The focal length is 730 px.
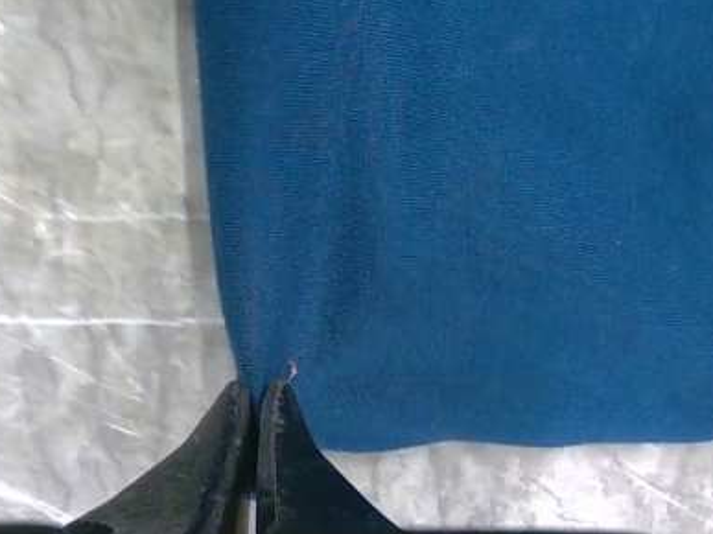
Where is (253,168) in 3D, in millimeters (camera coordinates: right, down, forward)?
(-21, -20, 148)

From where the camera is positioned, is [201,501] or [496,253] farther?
[496,253]

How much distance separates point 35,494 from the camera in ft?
0.51

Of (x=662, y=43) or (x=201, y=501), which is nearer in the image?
(x=201, y=501)

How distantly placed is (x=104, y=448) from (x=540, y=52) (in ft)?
0.41

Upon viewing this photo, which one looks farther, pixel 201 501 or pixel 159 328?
pixel 159 328

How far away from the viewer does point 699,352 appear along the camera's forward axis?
173 mm

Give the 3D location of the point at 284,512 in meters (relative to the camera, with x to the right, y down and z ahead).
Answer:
(-0.008, 0.028, 0.080)

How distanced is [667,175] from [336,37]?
3.07 inches

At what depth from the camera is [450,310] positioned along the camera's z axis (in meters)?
0.16

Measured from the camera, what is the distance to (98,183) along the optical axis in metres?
0.15

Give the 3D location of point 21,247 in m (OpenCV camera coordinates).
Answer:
(-0.070, -0.004, 0.146)

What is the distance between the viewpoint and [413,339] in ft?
0.53

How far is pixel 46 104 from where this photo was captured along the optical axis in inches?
5.58

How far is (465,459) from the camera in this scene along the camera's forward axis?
174mm

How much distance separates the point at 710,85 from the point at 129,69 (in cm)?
12.1

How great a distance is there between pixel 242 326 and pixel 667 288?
9.5 centimetres

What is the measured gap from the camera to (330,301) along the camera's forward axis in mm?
156

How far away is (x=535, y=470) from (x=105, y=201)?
119mm

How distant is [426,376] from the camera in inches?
6.44
